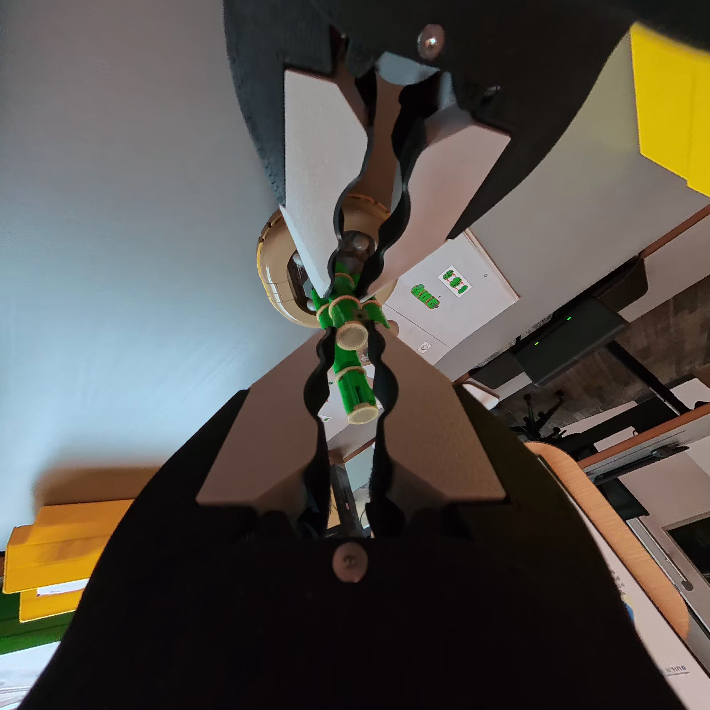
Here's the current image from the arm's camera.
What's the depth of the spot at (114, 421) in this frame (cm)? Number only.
33.1
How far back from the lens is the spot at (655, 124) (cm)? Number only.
21.8
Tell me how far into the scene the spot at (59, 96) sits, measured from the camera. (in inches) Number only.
5.7
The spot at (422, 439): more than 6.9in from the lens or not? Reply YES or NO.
NO
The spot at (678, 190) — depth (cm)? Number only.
29.8
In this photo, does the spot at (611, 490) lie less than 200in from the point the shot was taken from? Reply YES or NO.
YES
